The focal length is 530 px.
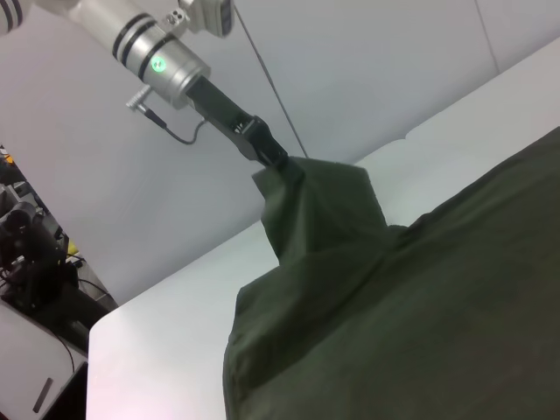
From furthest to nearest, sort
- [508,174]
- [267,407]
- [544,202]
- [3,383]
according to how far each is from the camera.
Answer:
[3,383], [508,174], [544,202], [267,407]

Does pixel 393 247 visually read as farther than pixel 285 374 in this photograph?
Yes

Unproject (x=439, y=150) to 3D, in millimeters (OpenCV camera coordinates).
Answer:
(231, -92, 797)

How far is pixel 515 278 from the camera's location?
0.472 metres

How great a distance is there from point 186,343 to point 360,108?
0.507m

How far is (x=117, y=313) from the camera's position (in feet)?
2.754

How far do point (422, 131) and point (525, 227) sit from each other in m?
0.397

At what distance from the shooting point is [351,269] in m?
0.571

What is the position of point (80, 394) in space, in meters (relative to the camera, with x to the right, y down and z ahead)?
(-0.267, 0.237, 0.696)

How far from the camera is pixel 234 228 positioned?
36.44 inches

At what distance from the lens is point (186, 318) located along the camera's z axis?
0.717 metres

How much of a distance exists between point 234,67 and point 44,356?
1.267m

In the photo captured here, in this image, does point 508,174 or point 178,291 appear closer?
point 508,174

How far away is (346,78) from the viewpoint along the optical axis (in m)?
0.908

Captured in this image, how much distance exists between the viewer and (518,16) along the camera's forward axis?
0.959 meters

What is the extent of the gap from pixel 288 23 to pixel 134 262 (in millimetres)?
467

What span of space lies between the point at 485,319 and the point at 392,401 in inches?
4.13

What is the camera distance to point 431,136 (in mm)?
861

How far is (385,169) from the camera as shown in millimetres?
833

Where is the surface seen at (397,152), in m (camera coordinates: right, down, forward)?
(0.184, -0.097, 0.871)

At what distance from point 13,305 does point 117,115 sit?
1.081m

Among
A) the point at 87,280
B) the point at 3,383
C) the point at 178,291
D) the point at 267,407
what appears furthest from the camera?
the point at 87,280

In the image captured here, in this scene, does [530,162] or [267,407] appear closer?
[267,407]
